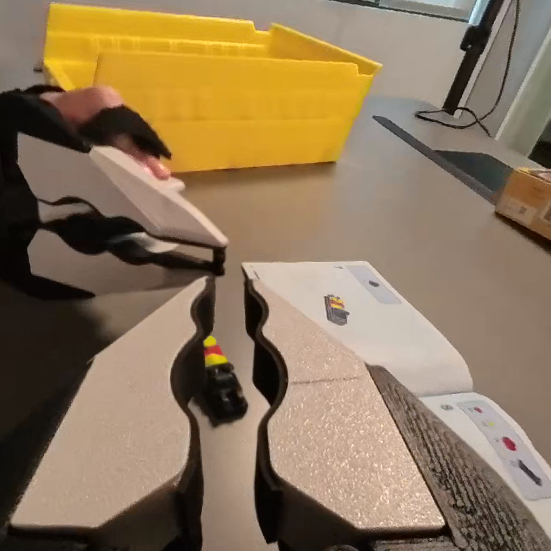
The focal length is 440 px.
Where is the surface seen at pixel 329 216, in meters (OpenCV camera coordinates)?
(0.045, -0.051, 0.413)

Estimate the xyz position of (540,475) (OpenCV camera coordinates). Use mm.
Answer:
(119, 93, 204)

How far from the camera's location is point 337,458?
73mm

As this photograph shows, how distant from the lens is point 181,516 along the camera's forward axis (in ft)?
0.221

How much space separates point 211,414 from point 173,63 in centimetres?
28.4

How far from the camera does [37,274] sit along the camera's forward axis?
8.02 inches

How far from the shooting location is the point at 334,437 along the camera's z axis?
7.7 centimetres

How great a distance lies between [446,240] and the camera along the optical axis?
41.2cm

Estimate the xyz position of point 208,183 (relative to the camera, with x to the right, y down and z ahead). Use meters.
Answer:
(-0.068, -0.085, 0.422)

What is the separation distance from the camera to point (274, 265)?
1.059 feet

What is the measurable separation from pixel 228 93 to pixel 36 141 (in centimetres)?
24.9

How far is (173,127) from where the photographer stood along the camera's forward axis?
39.4 cm

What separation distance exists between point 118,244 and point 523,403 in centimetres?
23.6

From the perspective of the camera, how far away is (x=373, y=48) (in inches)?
122.47

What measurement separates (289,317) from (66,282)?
133 millimetres

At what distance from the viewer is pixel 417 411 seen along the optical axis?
85mm
